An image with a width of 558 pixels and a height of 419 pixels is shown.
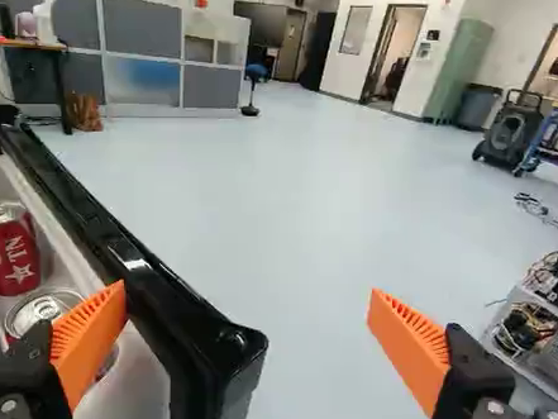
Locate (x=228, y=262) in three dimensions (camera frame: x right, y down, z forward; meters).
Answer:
(-0.258, 0.270, 1.498)

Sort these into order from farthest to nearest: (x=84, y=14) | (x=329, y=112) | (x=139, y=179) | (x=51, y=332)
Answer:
(x=329, y=112) > (x=84, y=14) > (x=139, y=179) > (x=51, y=332)

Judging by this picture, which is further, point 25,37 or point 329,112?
point 329,112

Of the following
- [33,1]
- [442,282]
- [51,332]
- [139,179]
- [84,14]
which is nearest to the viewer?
[51,332]

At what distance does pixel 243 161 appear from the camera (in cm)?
288.2

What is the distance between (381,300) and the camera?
172mm

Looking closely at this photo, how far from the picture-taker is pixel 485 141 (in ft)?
14.89

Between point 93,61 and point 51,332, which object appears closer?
point 51,332

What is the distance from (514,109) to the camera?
435.5 cm

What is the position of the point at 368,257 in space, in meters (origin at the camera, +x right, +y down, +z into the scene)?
(0.520, 0.286, 1.815)

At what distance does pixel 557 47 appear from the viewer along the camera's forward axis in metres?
6.19

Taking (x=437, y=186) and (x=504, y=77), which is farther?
(x=504, y=77)

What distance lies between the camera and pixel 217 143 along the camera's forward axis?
10.613 feet

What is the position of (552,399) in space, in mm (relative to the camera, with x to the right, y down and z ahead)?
(968, 675, 1098)

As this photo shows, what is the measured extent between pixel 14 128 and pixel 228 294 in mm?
1052

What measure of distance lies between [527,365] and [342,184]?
187.3 cm

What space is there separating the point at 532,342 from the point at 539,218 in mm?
2306

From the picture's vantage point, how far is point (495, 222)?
2.67 meters

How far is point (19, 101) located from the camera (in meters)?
2.73

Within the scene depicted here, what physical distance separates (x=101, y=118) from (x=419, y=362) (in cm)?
397.9

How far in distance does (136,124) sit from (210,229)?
2.31m

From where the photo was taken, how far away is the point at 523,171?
442.7cm

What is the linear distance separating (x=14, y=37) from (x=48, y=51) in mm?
264
